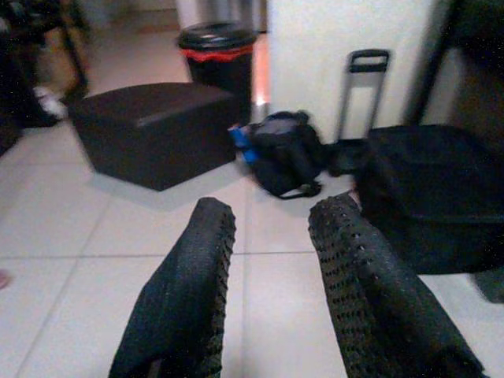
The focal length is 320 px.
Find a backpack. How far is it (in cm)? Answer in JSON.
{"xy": [289, 161], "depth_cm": 106.2}
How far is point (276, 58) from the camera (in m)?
1.158
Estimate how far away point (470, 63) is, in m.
1.049
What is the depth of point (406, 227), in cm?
83.0
